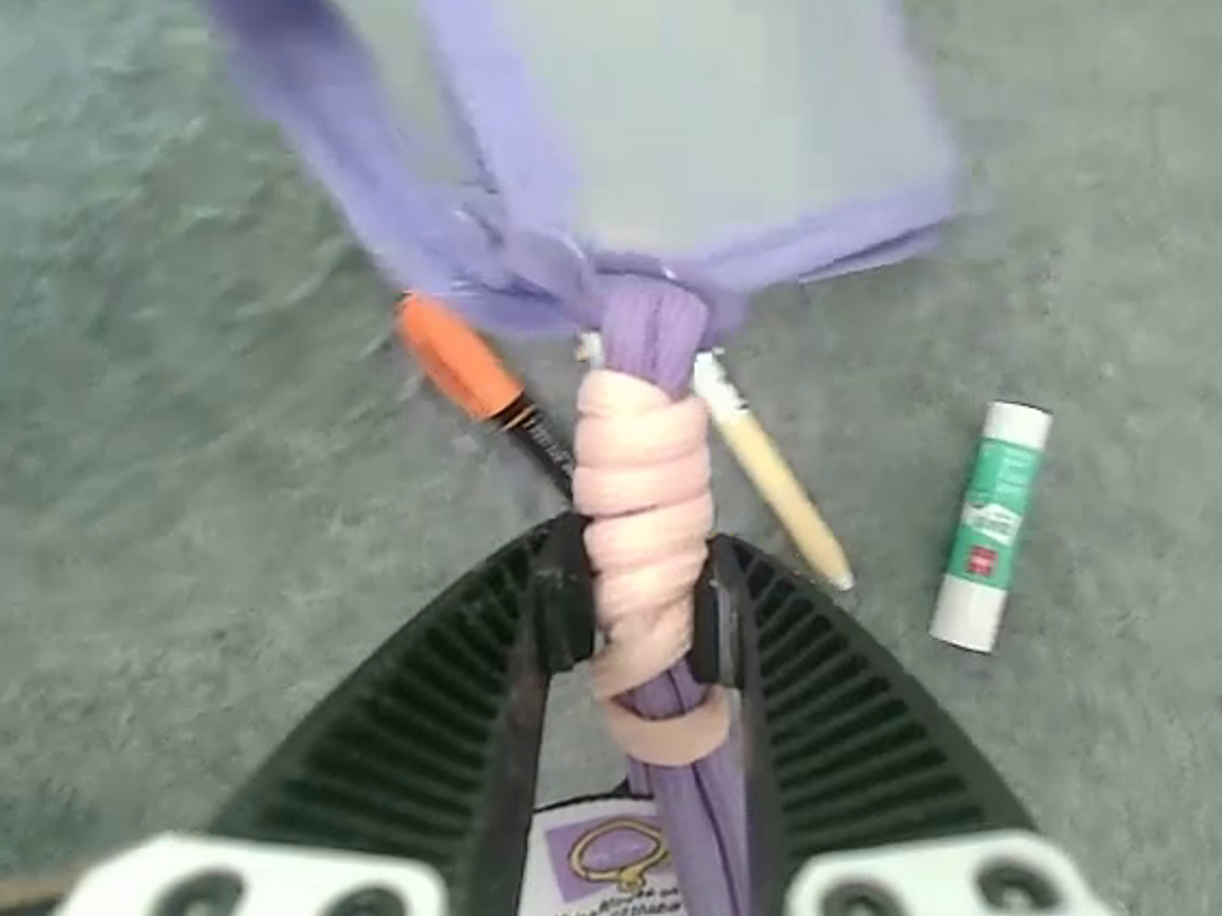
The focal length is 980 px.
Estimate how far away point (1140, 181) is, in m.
0.36
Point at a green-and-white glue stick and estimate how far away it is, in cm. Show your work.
Pixel: (990, 524)
Edge pixels: (959, 648), (1020, 404)
Apparent size = √((1020 - 959)² + (648 - 404)²) = 252 px
Real size ≈ 8.3 cm
Distance = focal length × real size / apparent size = 980 × 8.3 / 252 = 32.3 cm
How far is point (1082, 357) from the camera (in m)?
0.35
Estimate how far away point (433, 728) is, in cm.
9.2
